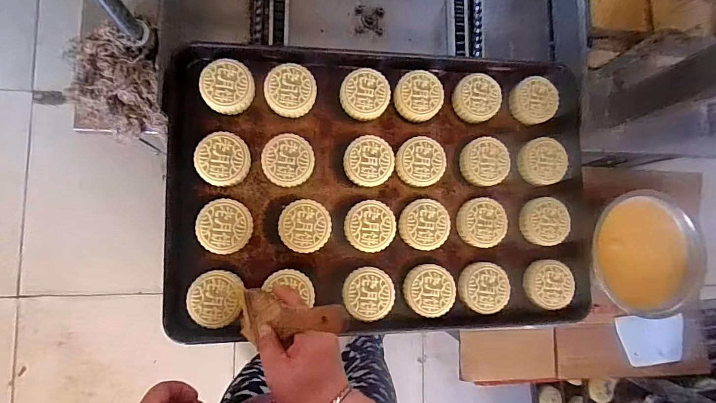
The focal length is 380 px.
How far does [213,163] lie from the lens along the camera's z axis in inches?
19.68

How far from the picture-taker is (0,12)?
114.7cm

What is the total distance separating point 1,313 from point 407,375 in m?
1.247

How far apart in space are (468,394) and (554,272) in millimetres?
914

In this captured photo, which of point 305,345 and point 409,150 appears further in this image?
point 409,150

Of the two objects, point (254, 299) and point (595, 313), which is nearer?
point (254, 299)

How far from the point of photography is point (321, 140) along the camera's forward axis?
0.549 meters

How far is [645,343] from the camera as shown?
765 mm

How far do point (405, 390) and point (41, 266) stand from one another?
118.2 centimetres

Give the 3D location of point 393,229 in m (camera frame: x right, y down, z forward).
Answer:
(0.050, 0.040, 0.530)

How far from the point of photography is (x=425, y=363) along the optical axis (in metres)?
1.245

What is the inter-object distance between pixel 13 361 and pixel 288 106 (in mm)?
1175

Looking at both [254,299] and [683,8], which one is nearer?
[254,299]

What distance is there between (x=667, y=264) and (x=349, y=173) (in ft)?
2.182

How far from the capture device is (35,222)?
1.109m

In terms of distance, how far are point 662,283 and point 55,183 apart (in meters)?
1.575

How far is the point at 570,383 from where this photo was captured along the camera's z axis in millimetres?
996

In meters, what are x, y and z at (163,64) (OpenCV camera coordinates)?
(-0.259, -0.182, 0.498)

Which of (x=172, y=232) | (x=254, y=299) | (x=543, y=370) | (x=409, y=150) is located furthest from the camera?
(x=543, y=370)

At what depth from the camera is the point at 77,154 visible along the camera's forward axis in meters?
1.157

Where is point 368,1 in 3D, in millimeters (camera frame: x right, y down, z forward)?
(17, -325, 610)

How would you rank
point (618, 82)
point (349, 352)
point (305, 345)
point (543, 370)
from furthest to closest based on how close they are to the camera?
1. point (349, 352)
2. point (543, 370)
3. point (618, 82)
4. point (305, 345)

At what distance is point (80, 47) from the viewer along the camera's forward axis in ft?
1.626
